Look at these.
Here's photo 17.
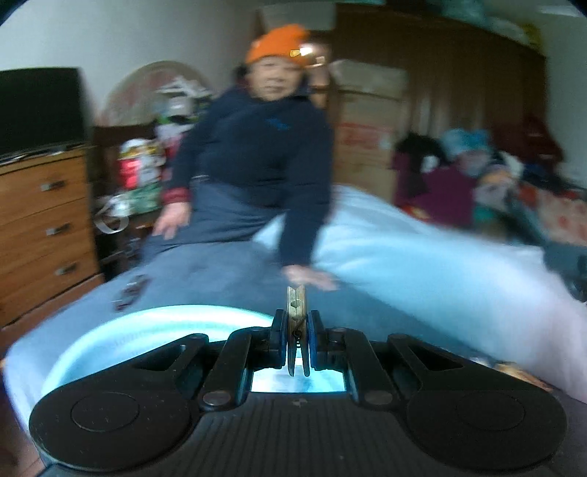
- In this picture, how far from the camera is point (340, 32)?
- Approx. 1.84 metres
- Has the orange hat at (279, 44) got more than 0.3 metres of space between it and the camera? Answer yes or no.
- Yes
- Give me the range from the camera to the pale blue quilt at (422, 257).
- Approx. 0.62 metres
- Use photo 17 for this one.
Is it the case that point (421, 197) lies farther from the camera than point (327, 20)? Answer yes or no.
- No
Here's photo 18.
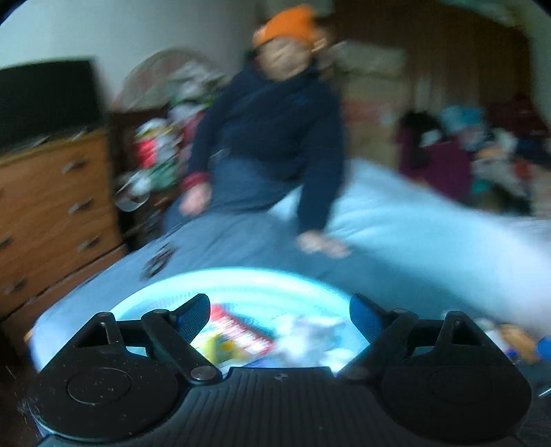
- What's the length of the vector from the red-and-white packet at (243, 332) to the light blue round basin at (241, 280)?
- Approx. 0.09 metres
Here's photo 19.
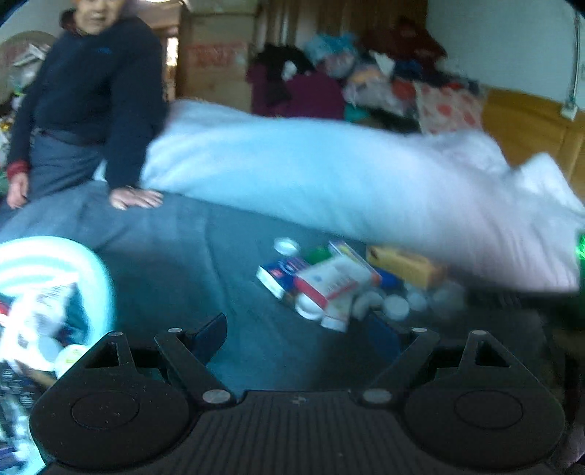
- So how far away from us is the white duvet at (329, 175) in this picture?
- Approx. 0.51 metres
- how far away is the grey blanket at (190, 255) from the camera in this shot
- Approx. 0.42 metres
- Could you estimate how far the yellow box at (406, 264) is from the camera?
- Approx. 0.40 metres
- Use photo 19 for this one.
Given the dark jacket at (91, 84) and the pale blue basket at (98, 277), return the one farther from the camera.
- The dark jacket
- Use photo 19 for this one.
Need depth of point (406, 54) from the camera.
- Approx. 1.33 metres
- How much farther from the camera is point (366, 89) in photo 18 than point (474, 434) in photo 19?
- 1.51 metres
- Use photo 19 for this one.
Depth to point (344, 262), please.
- Approx. 0.40 metres
